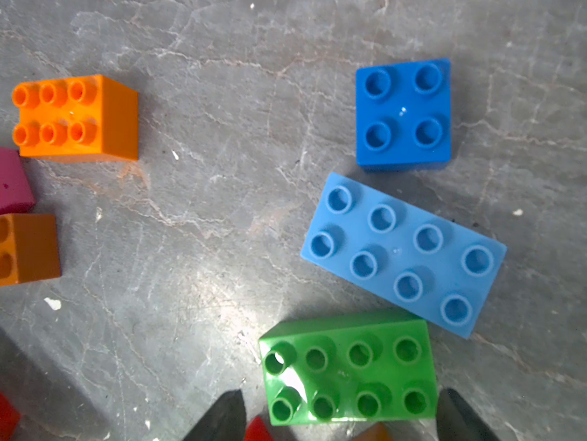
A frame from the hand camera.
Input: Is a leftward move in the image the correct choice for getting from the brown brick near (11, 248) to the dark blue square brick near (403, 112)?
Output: no
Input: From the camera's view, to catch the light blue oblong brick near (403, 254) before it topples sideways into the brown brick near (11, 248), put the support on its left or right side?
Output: left
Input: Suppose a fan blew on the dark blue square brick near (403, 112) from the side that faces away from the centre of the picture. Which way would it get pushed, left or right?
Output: left
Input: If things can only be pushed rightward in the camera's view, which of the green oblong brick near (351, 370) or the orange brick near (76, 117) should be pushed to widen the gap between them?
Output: the green oblong brick
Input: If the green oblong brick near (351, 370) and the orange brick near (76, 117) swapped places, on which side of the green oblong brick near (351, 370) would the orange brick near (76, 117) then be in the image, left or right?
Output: right
